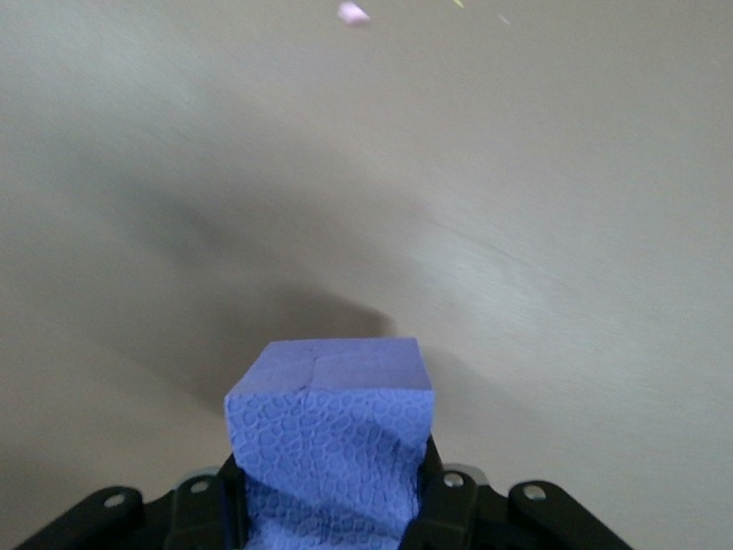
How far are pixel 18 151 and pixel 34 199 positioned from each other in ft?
0.07

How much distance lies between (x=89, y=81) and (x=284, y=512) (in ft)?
0.65

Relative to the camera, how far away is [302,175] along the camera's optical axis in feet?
0.65

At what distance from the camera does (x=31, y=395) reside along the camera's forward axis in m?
0.21

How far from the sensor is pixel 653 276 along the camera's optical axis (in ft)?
0.66

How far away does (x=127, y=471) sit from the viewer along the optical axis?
21.3 cm

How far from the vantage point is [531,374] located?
207 millimetres

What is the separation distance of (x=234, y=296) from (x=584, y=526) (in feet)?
0.53

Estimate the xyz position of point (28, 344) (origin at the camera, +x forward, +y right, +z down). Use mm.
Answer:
(207, -161, 32)

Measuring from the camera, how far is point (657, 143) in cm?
19.7

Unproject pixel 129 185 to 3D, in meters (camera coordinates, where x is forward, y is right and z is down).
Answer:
(0.200, -0.109, -0.042)

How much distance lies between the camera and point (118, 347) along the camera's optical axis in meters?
0.21

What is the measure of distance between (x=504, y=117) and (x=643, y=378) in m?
0.14

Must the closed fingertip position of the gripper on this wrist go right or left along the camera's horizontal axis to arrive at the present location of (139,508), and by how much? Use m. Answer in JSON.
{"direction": "left", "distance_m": 0.044}

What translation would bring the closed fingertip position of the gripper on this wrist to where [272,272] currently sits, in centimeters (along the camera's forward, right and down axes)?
(3.9, -3.4, -6.2)

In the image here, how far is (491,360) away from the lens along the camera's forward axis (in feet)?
0.68

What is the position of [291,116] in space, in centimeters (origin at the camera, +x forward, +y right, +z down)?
(19.7, -3.5, -7.1)

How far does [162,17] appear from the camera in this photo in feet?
0.63

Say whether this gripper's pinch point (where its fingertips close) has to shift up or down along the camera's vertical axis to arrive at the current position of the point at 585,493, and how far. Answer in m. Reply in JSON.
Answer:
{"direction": "down", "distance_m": 0.045}

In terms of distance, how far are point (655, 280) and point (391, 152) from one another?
0.442 feet

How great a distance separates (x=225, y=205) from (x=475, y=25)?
136 mm

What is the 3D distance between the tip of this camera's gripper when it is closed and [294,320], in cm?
6.2
